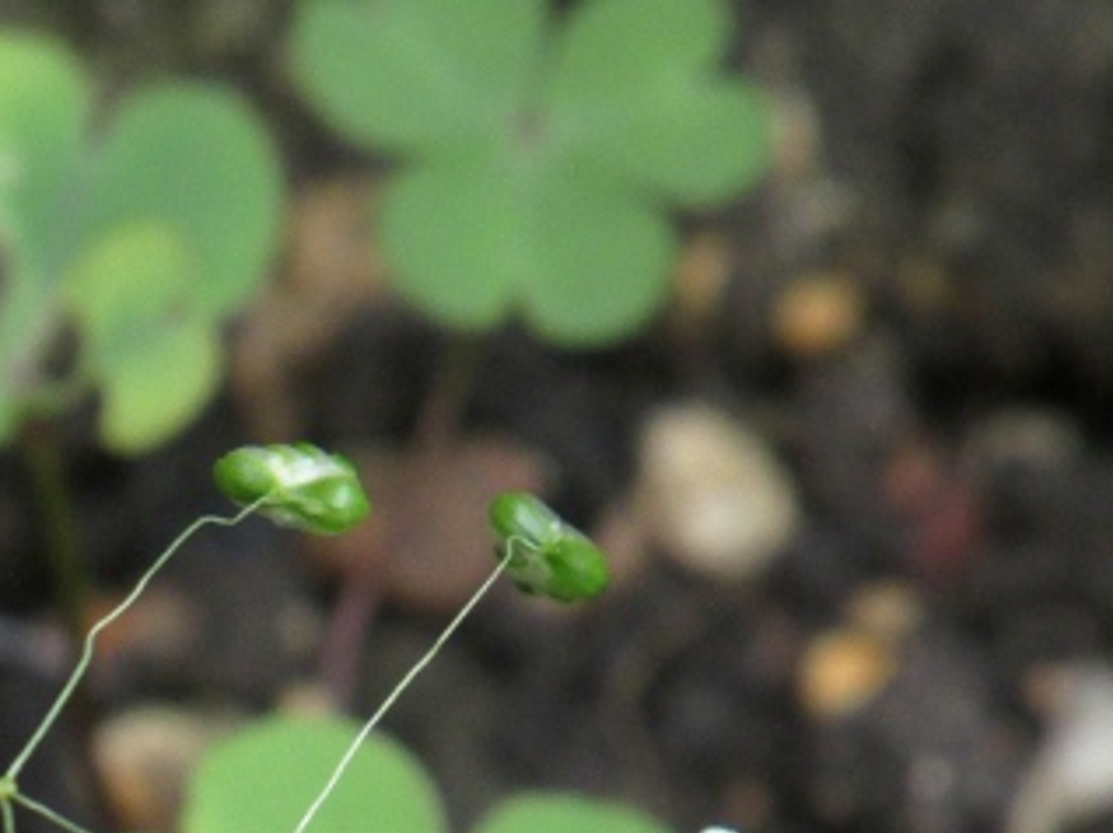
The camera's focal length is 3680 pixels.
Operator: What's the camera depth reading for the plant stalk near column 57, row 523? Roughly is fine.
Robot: It's 20 cm away.
